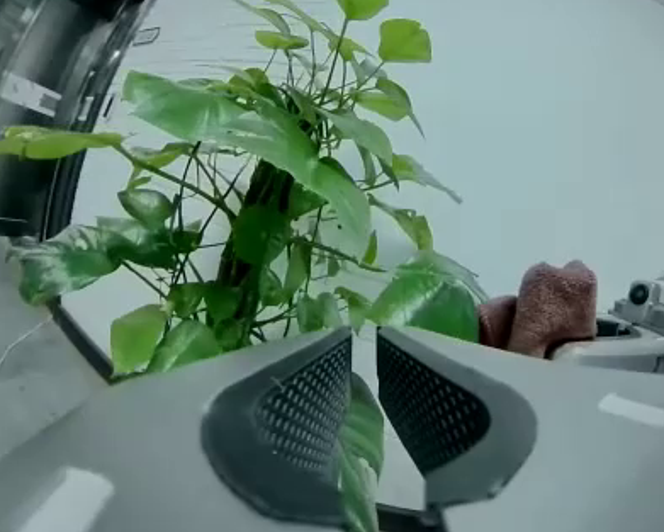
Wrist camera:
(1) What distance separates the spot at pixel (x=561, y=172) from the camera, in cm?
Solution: 56.5
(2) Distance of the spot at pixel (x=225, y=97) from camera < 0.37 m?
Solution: Yes.
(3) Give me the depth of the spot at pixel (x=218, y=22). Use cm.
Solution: 81.4
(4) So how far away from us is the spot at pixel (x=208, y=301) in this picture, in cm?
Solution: 37.2
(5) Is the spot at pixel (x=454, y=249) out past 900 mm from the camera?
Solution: No.
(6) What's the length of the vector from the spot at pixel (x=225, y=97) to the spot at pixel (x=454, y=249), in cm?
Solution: 67.0
